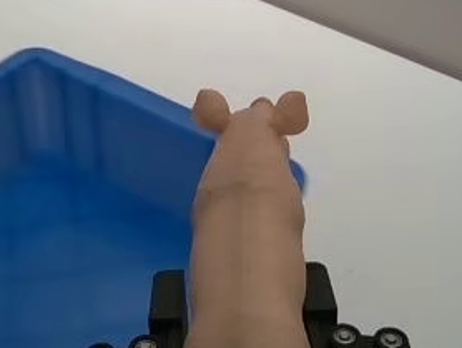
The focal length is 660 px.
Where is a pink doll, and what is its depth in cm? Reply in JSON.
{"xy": [246, 238], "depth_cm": 15.4}
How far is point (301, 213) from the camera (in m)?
0.166
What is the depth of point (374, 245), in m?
0.372
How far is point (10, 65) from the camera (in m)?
0.354
